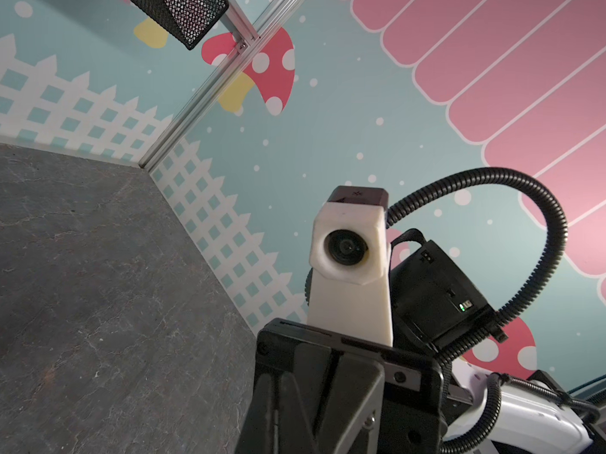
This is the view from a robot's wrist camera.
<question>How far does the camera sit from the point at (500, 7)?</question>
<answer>60.0 centimetres.</answer>
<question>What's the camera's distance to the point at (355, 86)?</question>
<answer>67.1 centimetres.</answer>
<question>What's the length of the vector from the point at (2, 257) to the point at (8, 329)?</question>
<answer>9.8 centimetres.</answer>
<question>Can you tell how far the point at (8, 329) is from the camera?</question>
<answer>30.1 centimetres.</answer>
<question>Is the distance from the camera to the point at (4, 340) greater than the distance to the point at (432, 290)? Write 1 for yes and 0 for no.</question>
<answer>1</answer>
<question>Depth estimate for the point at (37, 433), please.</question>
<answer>27.3 centimetres.</answer>
